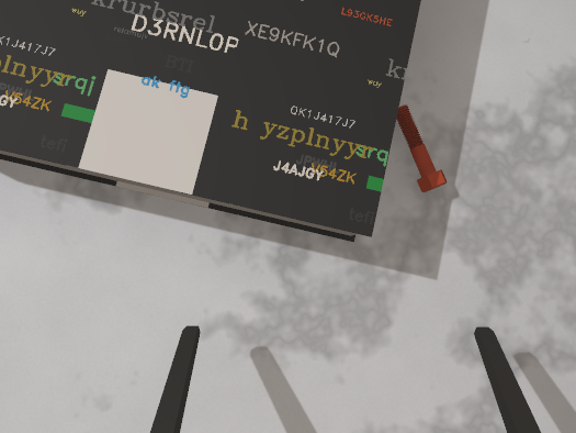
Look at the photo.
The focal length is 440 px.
The camera is separated from the bolt at (419, 153) by 164 millimetres.
The camera is separated from the surface at (327, 108) by 139 millimetres.
The camera is separated from the surface at (286, 2) by 143 millimetres.
The camera is separated from the surface at (86, 101) by 138 millimetres.
The camera is separated from the surface at (426, 213) by 169 millimetres.
The camera is separated from the surface at (214, 303) by 164 millimetres.
